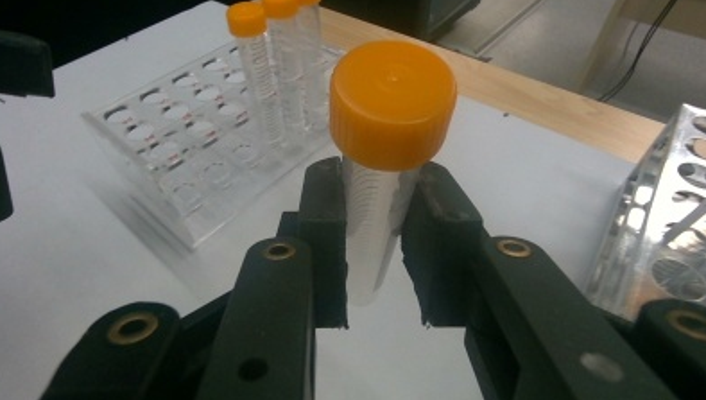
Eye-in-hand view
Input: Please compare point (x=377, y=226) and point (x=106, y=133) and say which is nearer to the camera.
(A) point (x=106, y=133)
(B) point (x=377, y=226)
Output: (B)
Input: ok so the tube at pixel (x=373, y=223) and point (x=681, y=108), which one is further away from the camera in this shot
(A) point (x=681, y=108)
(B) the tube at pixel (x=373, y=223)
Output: (A)
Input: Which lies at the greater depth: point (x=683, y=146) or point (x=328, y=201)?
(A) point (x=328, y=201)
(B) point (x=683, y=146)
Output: (B)
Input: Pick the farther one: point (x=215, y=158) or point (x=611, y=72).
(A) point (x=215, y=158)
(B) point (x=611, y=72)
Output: (B)
